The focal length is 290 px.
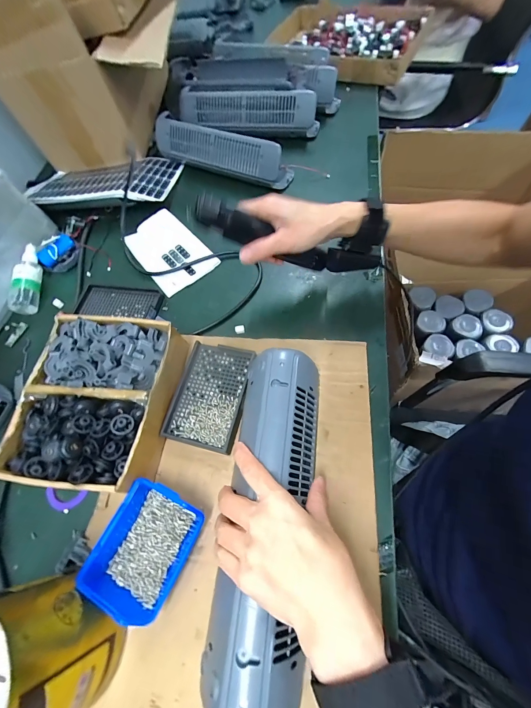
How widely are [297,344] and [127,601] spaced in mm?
339

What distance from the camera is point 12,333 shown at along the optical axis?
1.563ft

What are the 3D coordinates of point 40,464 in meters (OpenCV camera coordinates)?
(-0.244, 0.120, 0.308)

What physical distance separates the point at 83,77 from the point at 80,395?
0.59 metres

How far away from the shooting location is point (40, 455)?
0.31 m

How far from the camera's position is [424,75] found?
0.97m

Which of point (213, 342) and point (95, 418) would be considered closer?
point (95, 418)

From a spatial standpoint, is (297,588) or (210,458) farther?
(210,458)

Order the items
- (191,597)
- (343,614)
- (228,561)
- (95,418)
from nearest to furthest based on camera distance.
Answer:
(343,614) < (228,561) < (191,597) < (95,418)

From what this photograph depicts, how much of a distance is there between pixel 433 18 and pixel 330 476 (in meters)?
1.41

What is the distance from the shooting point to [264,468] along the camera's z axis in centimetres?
25.8

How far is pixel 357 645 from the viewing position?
0.17 meters

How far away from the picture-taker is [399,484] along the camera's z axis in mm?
408

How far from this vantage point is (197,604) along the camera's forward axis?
0.29m

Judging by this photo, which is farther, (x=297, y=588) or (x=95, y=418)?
(x=95, y=418)

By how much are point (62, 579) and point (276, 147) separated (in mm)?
660

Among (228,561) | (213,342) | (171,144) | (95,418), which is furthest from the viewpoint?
(171,144)

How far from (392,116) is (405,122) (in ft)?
0.24

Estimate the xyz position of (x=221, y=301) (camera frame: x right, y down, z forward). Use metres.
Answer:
(-0.070, -0.083, 0.456)

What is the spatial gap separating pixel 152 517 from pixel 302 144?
28.98 inches

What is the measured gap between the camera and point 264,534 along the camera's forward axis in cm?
21.7

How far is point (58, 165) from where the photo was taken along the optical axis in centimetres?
65.6

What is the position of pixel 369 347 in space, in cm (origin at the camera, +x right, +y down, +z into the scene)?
(14.3, -0.8, 39.2)
